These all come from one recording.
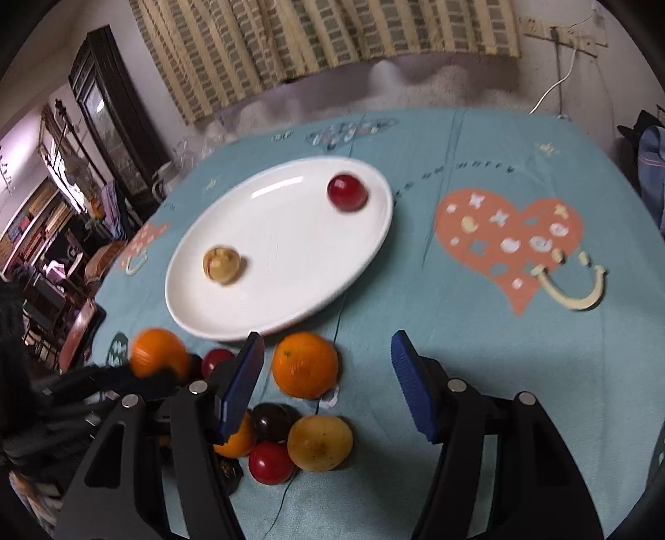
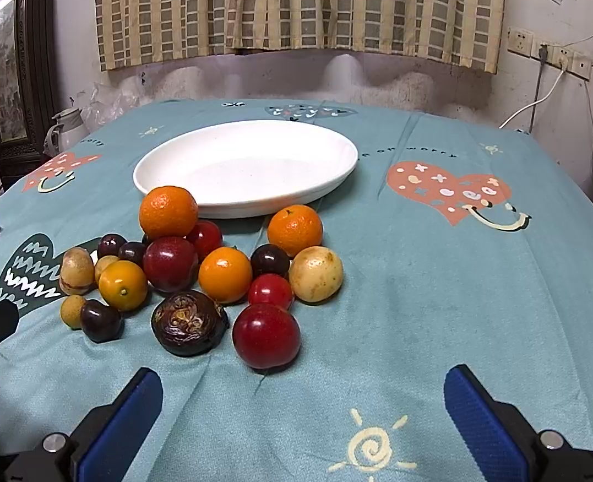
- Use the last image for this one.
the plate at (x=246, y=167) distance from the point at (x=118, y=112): 108 cm
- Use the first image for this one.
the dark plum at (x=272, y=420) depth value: 13 cm
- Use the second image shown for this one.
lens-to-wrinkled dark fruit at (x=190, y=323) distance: 20 cm
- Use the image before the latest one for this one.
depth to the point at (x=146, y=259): 36 cm
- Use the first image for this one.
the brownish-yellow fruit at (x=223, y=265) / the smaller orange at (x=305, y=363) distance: 14 cm
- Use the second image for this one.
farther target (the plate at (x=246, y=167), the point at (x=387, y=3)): the point at (x=387, y=3)
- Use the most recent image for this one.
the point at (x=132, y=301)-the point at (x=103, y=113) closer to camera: the point at (x=132, y=301)
